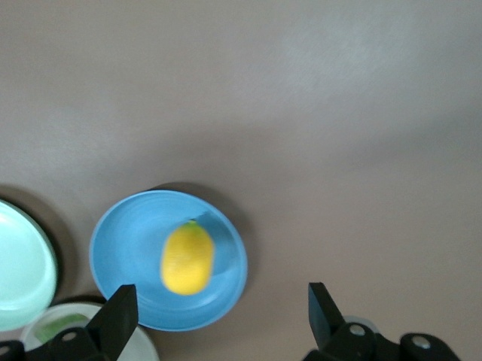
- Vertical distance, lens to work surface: 35.9 cm
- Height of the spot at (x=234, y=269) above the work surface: 1.6 cm
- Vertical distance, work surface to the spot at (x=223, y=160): 0.0 cm
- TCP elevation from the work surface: 21.6 cm
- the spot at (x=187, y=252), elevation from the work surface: 6.4 cm
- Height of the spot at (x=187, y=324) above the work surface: 2.9 cm
